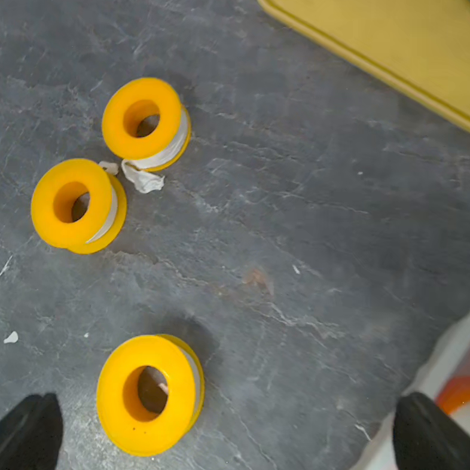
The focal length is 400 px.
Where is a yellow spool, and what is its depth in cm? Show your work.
Position in the image: (143, 432)
Edge pixels: (97, 395), (203, 395)
Apparent size = 203 - 97 = 106 px
Real size: about 6.1 cm
Depth = focal length * real size / apparent size = 400 * 6.1 / 106 = 23.0 cm
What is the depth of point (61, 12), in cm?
35.0
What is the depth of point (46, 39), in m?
0.345
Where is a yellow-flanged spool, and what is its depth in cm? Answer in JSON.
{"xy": [67, 229], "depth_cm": 26.2}
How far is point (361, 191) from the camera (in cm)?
25.8
